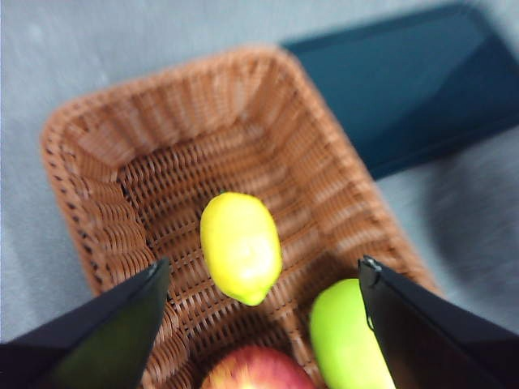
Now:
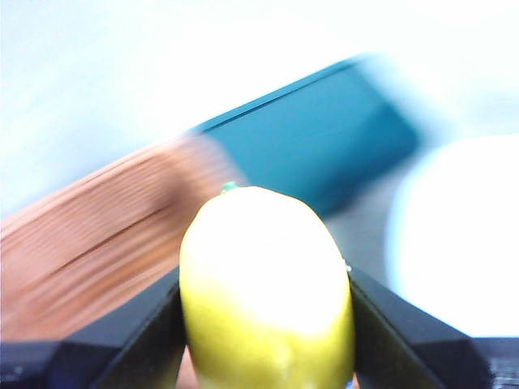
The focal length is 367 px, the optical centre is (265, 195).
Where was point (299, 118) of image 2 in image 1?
[392, 57]
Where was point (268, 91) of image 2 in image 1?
[361, 22]
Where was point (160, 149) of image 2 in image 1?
[248, 57]
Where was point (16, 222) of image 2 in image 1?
[93, 105]
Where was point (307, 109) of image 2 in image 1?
[402, 49]
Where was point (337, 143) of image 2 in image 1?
[429, 92]
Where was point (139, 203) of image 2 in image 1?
[213, 115]
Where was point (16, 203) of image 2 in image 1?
[88, 94]
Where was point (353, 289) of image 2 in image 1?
moved
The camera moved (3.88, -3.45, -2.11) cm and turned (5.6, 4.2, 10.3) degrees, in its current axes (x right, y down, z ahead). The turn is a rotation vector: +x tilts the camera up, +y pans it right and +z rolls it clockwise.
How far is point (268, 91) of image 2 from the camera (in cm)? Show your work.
Match in image 1: (361, 22)
Lens distortion: small
Without the rotation = (361, 22) rotated by (-5.6, -4.2, -10.3) degrees = (302, 55)
Parallax in y = 55 - 91 = -36 px
Pixels from centre = 55 - 195 = -140 px
Depth = (focal length * move down - pixels from centre * move ahead) / parallax = (367 * (-3.45) - (-140) * (-2.11)) / (-36) = (-1266.15 - 295.4) / (-36) = -1561.55 / (-36) = 43.4 cm
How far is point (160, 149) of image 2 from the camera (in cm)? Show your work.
Match in image 1: (248, 57)
Lens distortion: small
Without the rotation = (248, 57) rotated by (-5.6, -4.2, -10.3) degrees = (201, 103)
Parallax in y = 103 - 149 = -46 px
Pixels from centre = 103 - 195 = -92 px
Depth = (focal length * move down - pixels from centre * move ahead) / parallax = (367 * (-3.45) - (-92) * (-2.11)) / (-46) = (-1266.15 - 194.12) / (-46) = -1460.27 / (-46) = 31.7 cm
